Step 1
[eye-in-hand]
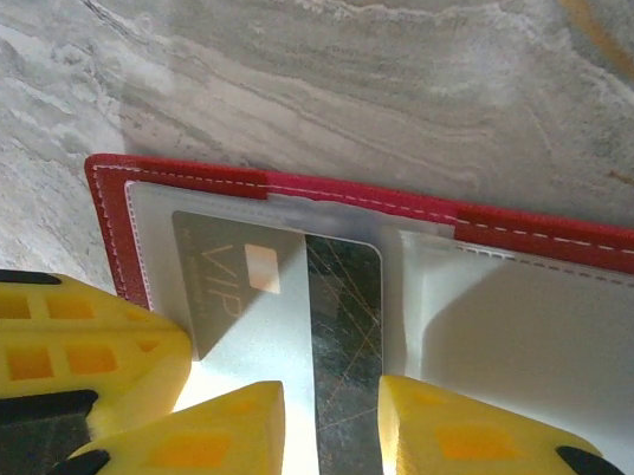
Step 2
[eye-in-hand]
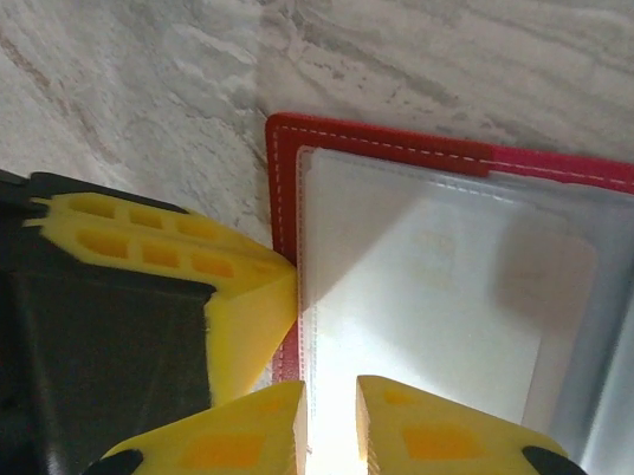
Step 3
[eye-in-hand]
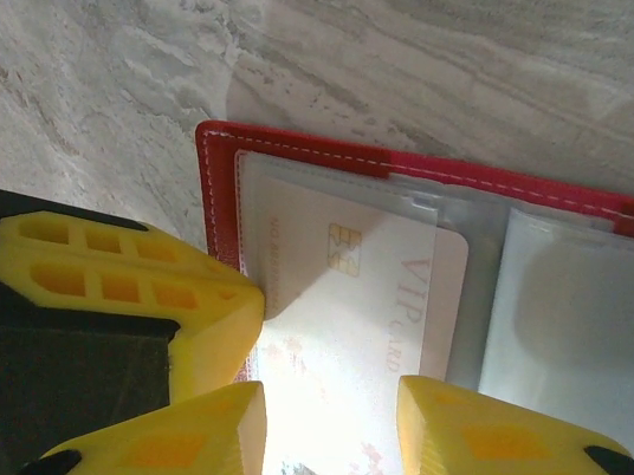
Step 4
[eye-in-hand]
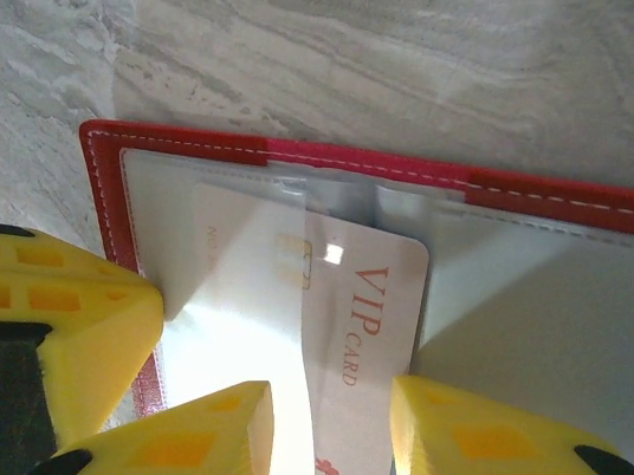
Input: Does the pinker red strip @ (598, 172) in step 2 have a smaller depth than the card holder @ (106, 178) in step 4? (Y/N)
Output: Y
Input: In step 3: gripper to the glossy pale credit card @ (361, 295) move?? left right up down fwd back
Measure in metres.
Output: 0.007 right, then 0.011 up, then 0.020 forward
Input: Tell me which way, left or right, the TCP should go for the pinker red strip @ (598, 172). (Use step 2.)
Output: right
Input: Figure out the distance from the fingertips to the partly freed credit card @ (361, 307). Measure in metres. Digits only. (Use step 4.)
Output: 0.019
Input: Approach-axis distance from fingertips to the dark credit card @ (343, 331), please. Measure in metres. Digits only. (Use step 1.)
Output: 0.011
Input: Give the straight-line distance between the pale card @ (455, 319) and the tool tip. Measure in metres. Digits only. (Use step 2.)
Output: 0.030
